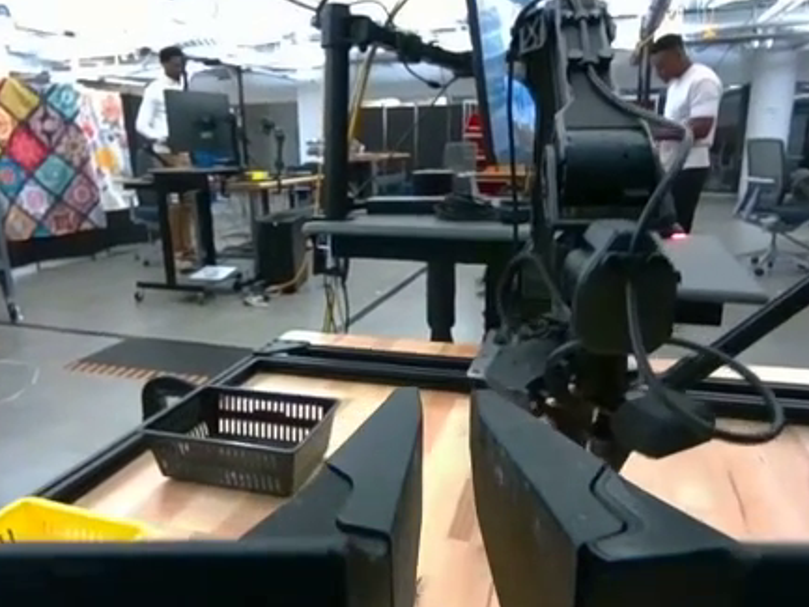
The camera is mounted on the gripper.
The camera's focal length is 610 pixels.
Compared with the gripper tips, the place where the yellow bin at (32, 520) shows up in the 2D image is lower.
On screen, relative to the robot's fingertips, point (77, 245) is higher.
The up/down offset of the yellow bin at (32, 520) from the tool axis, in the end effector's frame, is 22.2 centimetres down.
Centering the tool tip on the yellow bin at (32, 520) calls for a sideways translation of 25.9 centimetres left.
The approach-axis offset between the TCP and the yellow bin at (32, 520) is 24.1 centimetres.
